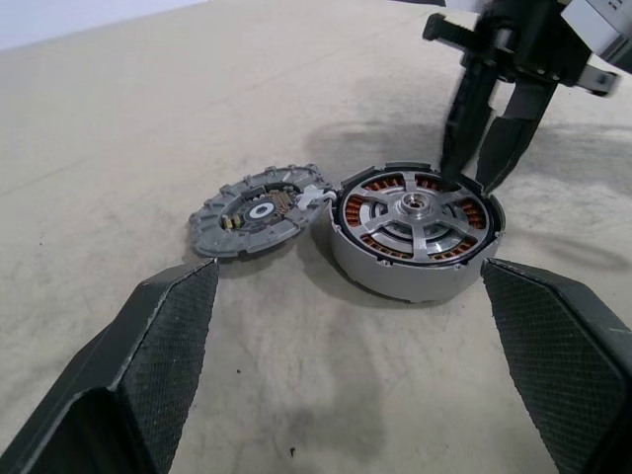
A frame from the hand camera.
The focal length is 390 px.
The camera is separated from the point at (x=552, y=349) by 0.073 meters.
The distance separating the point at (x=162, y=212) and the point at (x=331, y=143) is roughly 0.143 meters.
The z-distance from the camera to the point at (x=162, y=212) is 0.260 meters.
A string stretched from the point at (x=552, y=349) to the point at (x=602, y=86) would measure 0.186 meters.
